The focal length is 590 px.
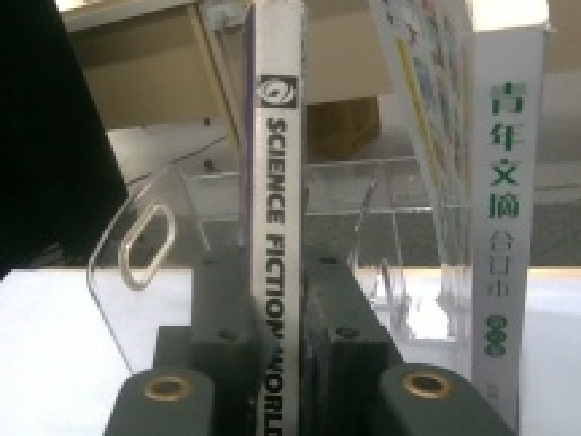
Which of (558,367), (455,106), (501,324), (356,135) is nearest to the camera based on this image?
(501,324)

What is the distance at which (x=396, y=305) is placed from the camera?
44.8 centimetres

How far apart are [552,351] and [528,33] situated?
11.73 inches

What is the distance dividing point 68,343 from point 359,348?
50.3 cm

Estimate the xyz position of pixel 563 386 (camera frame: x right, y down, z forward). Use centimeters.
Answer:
(16.6, 10.4, 37.7)

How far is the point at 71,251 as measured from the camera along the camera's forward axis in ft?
5.63

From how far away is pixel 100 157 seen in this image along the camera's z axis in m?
1.53

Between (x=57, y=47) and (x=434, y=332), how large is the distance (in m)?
1.25

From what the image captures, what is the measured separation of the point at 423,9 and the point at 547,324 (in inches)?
10.07

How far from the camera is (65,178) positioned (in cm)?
158.7

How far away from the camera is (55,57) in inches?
54.65

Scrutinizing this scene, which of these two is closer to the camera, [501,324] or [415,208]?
[501,324]

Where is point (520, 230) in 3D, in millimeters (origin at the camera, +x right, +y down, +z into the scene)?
(70, 4, 192)

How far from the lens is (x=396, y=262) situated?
17.45 inches

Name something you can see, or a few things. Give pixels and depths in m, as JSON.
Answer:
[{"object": "white-spined book", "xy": [504, 184], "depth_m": 0.184}]

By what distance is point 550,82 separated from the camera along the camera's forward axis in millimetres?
2202

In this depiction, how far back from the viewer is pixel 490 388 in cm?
23.2

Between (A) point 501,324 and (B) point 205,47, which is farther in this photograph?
(B) point 205,47
